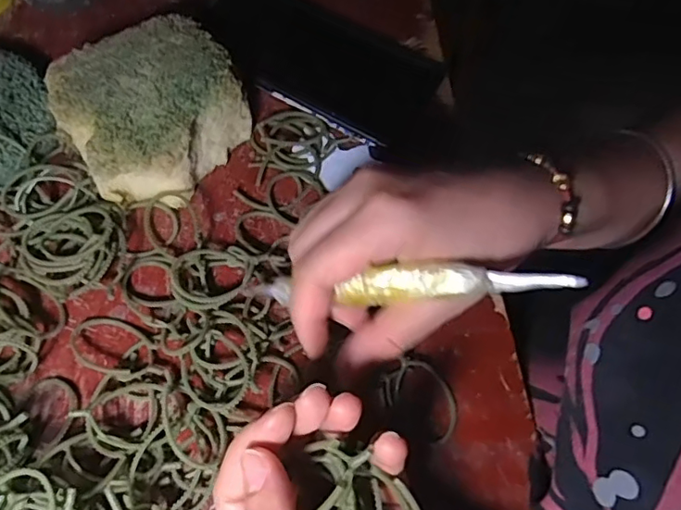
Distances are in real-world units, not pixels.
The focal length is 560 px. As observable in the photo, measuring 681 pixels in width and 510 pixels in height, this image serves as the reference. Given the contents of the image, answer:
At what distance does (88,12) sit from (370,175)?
0.261m

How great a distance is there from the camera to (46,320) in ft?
0.926

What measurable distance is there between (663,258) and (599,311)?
0.099ft

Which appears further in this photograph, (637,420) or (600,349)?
(600,349)

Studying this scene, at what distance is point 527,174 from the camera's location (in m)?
0.268

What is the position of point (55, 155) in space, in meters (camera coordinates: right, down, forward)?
(-0.170, -0.060, 0.313)

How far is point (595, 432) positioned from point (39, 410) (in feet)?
0.812

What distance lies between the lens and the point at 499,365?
311 mm

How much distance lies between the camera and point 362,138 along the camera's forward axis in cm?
35.4

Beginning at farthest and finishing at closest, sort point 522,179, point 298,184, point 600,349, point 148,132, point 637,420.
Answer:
point 298,184, point 148,132, point 522,179, point 600,349, point 637,420

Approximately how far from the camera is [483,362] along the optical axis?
1.017 ft

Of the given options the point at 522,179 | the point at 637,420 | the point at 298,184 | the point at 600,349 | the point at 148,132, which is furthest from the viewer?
the point at 298,184

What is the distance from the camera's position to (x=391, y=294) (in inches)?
9.91

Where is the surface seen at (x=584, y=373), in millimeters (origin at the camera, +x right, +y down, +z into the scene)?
(93, 46, 231)

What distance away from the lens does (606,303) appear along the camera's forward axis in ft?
0.790

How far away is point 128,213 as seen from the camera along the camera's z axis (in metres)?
0.310

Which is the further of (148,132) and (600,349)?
(148,132)

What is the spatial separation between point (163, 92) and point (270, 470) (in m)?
0.213

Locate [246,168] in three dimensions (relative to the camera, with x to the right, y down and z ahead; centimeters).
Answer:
(-5.8, -5.3, 33.8)

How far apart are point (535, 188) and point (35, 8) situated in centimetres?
34.1

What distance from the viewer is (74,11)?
14.44 inches

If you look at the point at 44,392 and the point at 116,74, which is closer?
the point at 44,392
